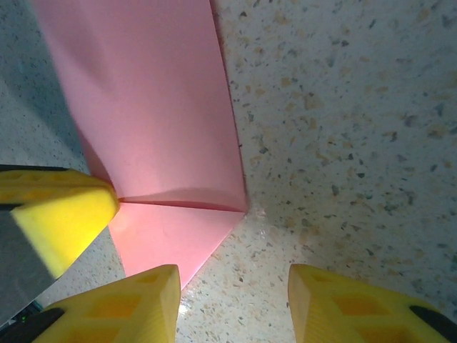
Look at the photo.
How far ahead of your fingertips is the pink sheet at x=140, y=67, counting only the way the gripper faces? (Unit: mm)
60 millimeters
Does pointing the jaws straight at the pink sheet at x=140, y=67 require an upward or a downward shift in the gripper camera image?
up
You're trying to reach the pink sheet at x=140, y=67. Move left or right?
left
